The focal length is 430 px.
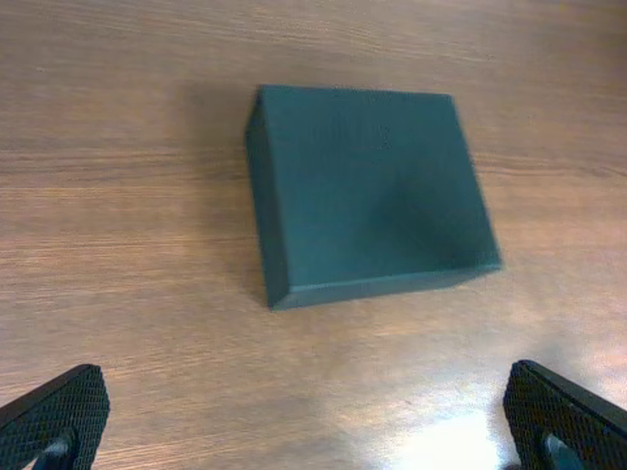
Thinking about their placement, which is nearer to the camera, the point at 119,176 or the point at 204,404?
the point at 204,404

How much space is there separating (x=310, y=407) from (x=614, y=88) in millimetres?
695

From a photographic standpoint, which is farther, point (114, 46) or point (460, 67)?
point (460, 67)

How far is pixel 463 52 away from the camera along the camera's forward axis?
1.932ft

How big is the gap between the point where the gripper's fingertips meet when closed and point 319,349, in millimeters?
306

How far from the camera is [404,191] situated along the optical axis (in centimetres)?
37.3

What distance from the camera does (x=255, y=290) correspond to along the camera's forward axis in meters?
0.391

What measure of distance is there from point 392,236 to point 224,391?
0.628 feet

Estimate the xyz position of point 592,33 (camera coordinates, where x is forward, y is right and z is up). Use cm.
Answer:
(71.2, 47.0, 34.0)

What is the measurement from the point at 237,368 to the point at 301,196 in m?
0.158

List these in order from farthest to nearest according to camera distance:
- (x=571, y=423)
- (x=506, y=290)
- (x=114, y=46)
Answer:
(x=506, y=290) → (x=114, y=46) → (x=571, y=423)

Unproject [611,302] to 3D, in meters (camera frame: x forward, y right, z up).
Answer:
(0.531, 0.375, -0.085)

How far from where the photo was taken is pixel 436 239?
0.368 meters

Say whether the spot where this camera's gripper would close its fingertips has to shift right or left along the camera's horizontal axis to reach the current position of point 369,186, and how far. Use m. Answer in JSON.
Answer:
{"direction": "right", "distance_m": 0.049}

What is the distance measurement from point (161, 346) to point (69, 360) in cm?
6.8

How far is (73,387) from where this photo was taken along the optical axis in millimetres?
83

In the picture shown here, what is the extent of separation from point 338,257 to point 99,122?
0.259m

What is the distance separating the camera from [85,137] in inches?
15.14

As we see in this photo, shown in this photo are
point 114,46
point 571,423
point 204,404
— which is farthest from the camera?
point 114,46

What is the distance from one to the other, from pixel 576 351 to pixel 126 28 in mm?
610

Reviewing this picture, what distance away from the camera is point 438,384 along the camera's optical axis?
41.9cm

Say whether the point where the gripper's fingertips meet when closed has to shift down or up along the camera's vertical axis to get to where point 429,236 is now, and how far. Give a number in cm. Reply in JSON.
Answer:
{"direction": "up", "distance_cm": 3.2}

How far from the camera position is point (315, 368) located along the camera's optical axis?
0.385 meters

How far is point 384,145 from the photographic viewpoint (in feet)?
1.252

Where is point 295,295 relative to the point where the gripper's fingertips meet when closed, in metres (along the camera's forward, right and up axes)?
(0.231, -0.012, -0.013)

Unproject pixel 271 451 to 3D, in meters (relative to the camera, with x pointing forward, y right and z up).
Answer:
(0.352, -0.036, -0.181)

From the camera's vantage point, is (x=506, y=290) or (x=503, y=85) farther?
(x=503, y=85)
